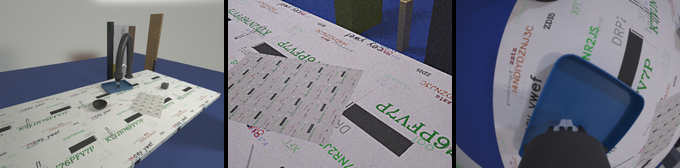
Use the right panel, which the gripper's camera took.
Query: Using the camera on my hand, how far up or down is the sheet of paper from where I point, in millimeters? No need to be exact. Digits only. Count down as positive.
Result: 76
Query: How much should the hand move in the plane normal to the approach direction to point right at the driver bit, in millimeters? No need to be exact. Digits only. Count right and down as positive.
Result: [182, 192]
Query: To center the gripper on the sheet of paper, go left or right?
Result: right
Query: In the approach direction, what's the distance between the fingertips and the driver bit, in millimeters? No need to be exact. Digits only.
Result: 15
